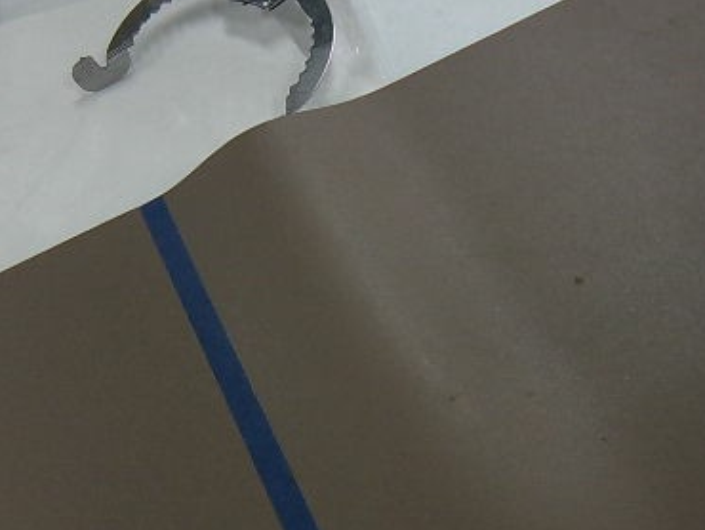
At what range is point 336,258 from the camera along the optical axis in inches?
12.75

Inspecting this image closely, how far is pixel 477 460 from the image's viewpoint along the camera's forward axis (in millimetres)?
275

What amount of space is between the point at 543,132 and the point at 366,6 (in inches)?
9.40

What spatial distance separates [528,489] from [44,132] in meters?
0.375

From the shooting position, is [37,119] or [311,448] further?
[37,119]

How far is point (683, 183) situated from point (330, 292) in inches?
5.19

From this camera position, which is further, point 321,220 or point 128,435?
point 321,220

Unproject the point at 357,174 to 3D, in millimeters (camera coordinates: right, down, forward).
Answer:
(2, -34, 342)

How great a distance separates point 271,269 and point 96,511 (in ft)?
0.337

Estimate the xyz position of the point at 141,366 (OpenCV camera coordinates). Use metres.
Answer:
(-0.074, 0.036, 0.316)

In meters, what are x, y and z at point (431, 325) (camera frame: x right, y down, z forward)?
(0.027, 0.021, 0.303)

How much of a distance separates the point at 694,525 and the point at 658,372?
50 mm

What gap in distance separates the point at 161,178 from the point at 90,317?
17.8cm

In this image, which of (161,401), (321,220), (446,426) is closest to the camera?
(446,426)

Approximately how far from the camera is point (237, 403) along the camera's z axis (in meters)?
0.300

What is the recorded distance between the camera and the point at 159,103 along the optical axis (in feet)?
1.718

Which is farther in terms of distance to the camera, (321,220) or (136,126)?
(136,126)

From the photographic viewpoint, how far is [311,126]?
0.356m

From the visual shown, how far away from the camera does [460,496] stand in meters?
0.270

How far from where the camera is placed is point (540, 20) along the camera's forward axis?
0.368 meters

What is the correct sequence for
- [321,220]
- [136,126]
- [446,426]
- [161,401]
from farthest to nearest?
[136,126]
[321,220]
[161,401]
[446,426]

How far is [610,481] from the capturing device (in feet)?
0.865

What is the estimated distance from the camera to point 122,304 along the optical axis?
13.04 inches
